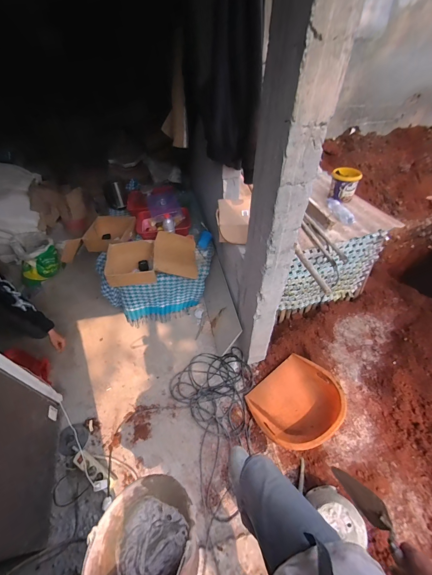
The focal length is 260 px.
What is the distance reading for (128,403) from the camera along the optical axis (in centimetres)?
142.8

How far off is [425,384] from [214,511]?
122.9 centimetres

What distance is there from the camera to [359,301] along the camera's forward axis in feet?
5.632

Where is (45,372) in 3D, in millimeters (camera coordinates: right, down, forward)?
(-977, 486, 1492)

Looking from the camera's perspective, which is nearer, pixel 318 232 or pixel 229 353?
pixel 318 232

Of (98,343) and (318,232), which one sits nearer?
(318,232)

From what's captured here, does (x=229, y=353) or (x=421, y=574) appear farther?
(x=229, y=353)

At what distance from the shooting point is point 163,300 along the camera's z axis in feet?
5.283

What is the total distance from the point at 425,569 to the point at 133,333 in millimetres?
1561

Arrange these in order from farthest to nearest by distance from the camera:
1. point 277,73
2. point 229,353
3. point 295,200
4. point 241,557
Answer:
point 229,353 > point 241,557 > point 295,200 > point 277,73

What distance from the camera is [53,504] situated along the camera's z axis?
3.649ft

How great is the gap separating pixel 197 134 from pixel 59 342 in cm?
145.4

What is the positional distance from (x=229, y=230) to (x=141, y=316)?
2.706 ft

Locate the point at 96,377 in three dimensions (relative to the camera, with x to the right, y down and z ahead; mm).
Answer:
(-693, 521, 1511)

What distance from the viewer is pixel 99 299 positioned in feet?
6.385

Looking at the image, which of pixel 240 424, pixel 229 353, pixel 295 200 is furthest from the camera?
pixel 229 353

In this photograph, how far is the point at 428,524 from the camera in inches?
41.00

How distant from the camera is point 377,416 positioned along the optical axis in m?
1.305

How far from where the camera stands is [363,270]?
5.205ft

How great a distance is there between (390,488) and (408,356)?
0.664 meters

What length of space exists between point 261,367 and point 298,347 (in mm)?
244

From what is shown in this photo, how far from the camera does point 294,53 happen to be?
1.849 ft

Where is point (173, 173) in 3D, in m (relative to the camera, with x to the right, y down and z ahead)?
(-0.379, -1.028, 2.355)
